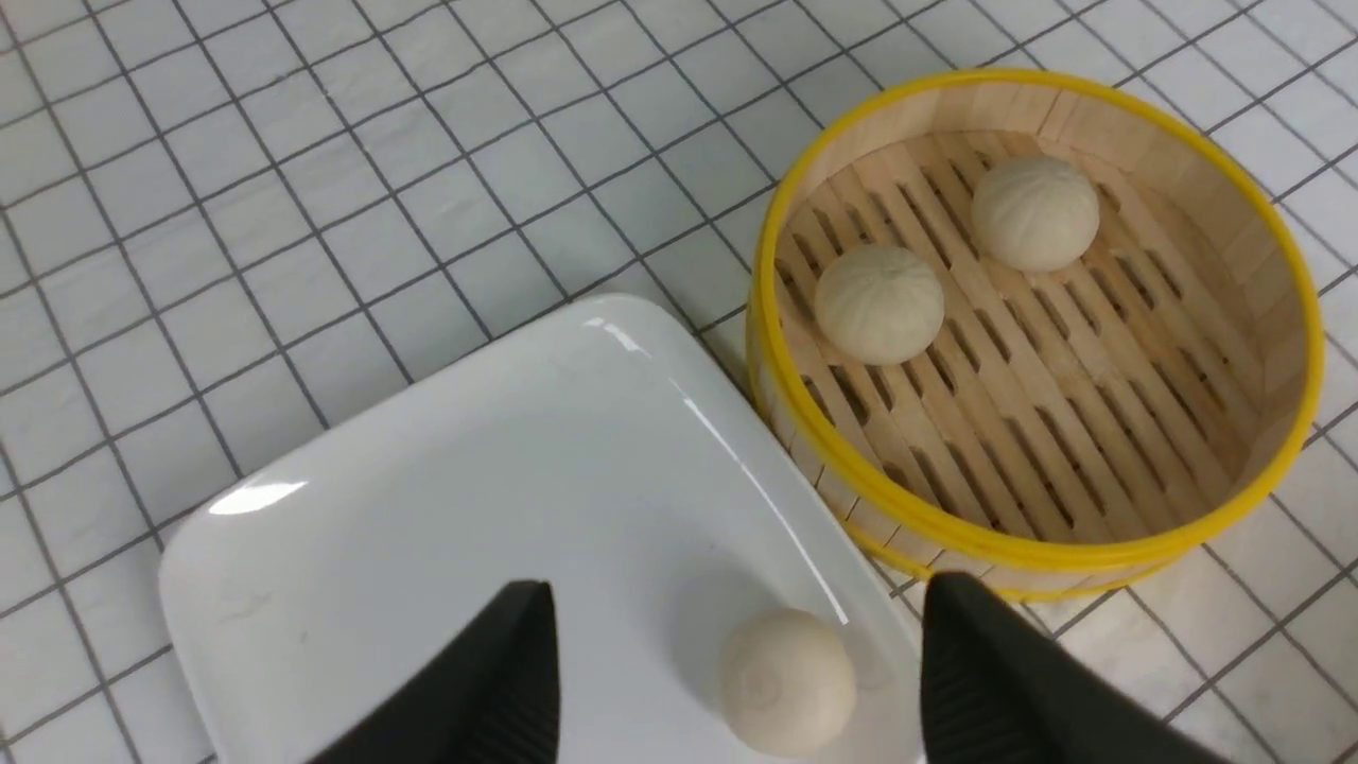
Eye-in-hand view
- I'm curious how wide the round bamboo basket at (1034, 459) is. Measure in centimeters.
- 22.0 cm
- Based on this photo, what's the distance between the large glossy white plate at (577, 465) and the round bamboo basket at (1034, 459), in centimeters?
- 19.0 cm
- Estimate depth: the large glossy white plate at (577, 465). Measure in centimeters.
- 41.5 cm
